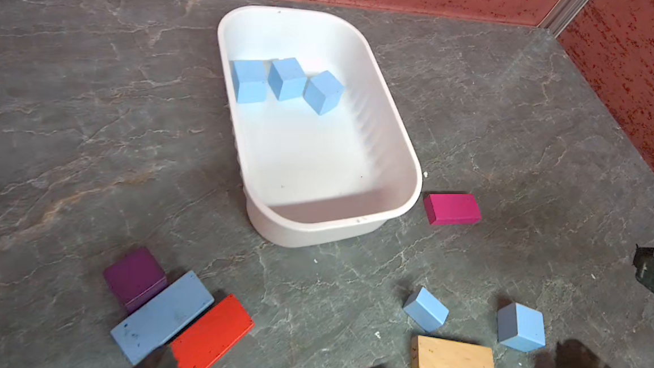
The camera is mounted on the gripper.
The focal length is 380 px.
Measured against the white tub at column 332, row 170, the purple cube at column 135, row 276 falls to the left in the image.
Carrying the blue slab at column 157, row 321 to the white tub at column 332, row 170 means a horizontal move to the right in the frame.
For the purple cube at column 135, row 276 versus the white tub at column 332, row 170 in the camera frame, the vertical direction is down.
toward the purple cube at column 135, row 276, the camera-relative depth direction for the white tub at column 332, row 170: closer
